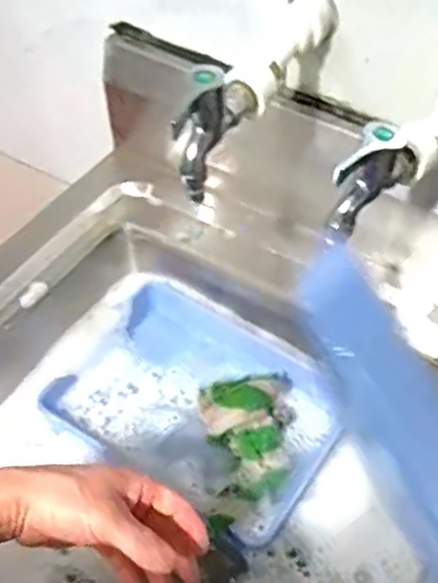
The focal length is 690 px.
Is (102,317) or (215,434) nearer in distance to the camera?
(215,434)

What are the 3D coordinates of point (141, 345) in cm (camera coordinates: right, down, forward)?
(-8.9, 6.5, 80.9)

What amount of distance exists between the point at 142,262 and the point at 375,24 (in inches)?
14.59

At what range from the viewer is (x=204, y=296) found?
83.5 cm

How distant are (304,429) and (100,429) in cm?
21.7

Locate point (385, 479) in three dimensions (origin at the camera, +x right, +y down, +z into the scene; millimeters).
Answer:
(168, 190, 668)

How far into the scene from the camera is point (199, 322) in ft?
2.685

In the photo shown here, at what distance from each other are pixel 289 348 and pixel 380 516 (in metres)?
0.227

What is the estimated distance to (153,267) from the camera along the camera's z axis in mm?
851

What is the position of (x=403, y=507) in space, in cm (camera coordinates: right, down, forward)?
(18.1, 21.2, 64.4)

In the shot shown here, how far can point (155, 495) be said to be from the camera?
1.747 ft

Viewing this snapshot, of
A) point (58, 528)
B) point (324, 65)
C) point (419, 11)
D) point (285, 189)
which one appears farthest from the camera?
point (285, 189)

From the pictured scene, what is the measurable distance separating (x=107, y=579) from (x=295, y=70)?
1.713 ft

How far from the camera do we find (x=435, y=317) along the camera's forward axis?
0.774 m

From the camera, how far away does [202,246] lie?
0.825 m

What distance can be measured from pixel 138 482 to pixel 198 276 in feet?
1.171

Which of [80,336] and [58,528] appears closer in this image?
[58,528]

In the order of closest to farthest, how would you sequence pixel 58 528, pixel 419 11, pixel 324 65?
pixel 58 528 → pixel 419 11 → pixel 324 65

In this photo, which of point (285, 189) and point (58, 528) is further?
point (285, 189)

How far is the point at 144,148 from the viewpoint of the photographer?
2.786ft

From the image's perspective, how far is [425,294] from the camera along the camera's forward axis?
76.5cm

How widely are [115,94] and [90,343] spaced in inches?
11.25

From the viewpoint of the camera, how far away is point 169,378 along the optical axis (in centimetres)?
78.1
